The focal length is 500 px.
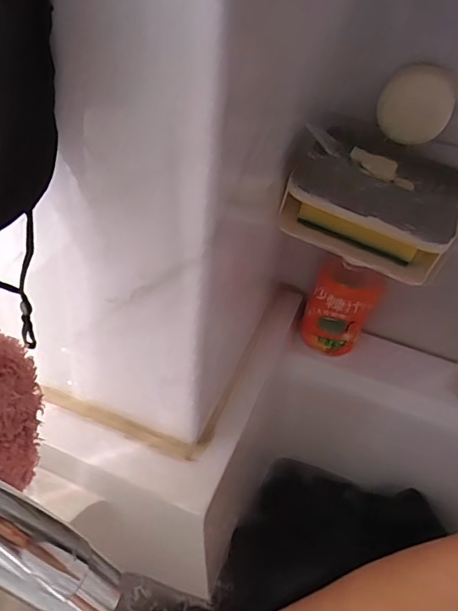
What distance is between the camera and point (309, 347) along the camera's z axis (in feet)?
1.792

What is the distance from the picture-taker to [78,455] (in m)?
0.416

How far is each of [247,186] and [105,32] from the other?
15.3 centimetres

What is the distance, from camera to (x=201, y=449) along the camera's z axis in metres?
0.427

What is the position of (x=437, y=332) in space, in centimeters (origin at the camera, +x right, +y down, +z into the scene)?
(22.8, 3.0, 54.8)

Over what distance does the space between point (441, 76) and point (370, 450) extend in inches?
15.13

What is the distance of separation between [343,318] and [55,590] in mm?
394

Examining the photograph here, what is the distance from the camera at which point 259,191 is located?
16.00 inches

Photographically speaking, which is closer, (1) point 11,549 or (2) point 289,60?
(1) point 11,549

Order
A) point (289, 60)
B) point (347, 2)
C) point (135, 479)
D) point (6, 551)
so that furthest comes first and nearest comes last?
point (289, 60), point (135, 479), point (347, 2), point (6, 551)

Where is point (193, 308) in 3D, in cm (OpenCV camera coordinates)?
(-2.2, 0.2, 31.3)

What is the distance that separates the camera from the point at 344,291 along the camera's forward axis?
487 millimetres

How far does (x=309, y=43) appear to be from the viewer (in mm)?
432

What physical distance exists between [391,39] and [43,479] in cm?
46.6

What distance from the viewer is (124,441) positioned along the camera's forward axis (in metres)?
0.426

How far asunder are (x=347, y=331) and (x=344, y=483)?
0.202m

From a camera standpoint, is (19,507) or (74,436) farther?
(74,436)

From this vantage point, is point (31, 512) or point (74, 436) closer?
point (31, 512)

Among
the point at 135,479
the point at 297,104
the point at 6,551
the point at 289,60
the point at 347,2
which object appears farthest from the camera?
the point at 297,104

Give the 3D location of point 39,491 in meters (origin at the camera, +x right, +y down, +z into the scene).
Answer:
(-0.167, 0.163, 0.435)

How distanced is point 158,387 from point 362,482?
329mm

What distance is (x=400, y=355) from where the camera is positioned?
22.45 inches

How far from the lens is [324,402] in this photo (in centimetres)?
55.0
